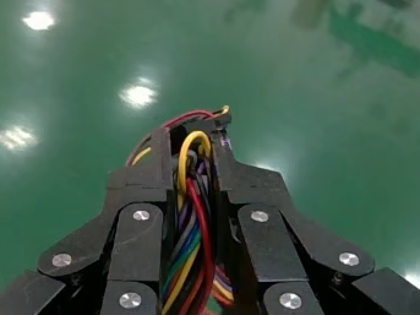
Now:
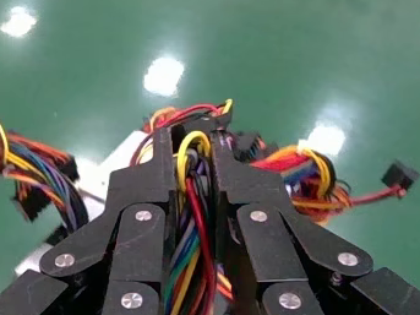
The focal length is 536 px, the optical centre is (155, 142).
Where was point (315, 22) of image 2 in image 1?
out of view
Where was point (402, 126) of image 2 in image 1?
out of view
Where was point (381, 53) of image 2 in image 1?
out of view
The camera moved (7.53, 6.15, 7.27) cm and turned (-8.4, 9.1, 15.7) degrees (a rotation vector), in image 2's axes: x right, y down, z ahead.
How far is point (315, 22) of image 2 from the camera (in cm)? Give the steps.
In image 1: out of view, so can't triangulate
Depth by eye: about 307.1 cm
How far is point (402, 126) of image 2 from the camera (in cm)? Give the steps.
In image 1: out of view, so can't triangulate
Depth by eye: about 241.6 cm
